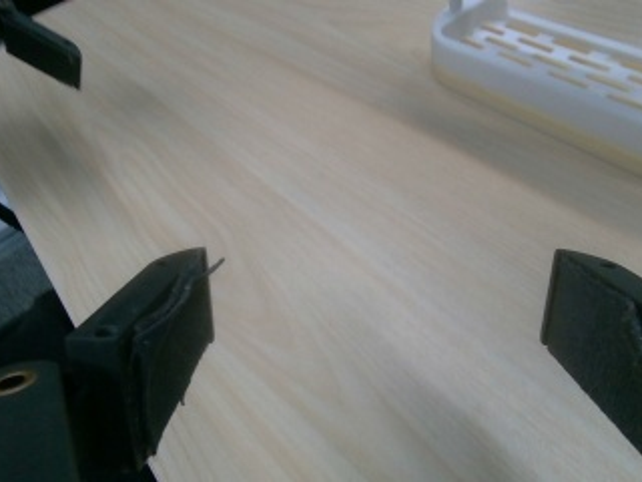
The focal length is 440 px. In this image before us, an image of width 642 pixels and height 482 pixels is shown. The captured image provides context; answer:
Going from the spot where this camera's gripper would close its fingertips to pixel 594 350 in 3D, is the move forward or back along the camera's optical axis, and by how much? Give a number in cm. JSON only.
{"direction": "back", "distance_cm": 3.1}

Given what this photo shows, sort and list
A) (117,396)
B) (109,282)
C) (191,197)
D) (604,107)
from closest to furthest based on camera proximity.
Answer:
(117,396), (604,107), (109,282), (191,197)

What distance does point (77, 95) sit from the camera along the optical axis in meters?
0.321

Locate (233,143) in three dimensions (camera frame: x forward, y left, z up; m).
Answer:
(0.253, 0.050, 0.056)

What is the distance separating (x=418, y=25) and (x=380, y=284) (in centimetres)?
20.7

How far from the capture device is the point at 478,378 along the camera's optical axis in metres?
0.148

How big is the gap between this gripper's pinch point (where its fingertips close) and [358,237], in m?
0.083

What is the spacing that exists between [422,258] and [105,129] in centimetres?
22.6

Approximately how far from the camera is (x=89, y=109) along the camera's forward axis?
0.307 meters

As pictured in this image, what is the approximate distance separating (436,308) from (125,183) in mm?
185

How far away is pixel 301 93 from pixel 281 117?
0.024 meters

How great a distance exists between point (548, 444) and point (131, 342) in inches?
5.04

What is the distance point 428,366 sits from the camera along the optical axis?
154mm

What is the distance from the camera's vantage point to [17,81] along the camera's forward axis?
354 millimetres

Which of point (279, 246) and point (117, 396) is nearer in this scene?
point (117, 396)

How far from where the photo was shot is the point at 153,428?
6.9 cm

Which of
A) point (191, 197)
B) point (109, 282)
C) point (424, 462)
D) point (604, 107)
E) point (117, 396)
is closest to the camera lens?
point (117, 396)

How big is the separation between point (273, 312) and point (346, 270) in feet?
0.114

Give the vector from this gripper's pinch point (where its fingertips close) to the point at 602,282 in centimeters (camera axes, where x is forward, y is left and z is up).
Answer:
(-3.4, -3.9, -0.1)

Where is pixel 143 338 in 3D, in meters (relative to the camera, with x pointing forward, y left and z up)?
(0.066, 0.027, -0.015)

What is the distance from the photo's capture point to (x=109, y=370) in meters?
0.063

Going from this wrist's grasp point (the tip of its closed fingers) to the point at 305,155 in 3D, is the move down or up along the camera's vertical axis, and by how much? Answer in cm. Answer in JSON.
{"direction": "up", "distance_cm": 5.2}

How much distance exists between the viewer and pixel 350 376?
15.8 centimetres

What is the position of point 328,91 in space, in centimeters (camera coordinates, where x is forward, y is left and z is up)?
(26.7, -0.4, 9.2)

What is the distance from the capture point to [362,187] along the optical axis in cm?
21.3

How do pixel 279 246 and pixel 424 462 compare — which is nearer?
pixel 424 462

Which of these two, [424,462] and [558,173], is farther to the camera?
[558,173]
